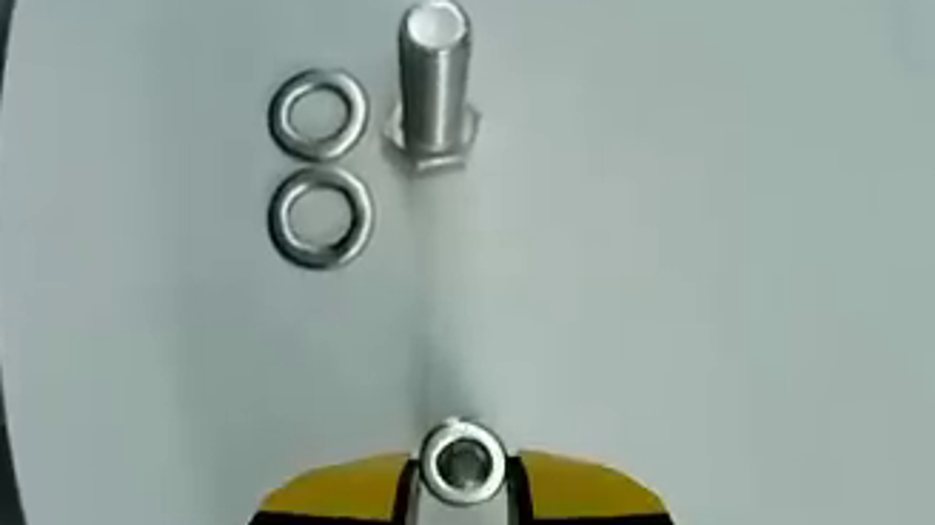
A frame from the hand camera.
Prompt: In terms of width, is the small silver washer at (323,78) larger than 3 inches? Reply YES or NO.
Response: NO.

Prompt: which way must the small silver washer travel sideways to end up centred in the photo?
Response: Right.

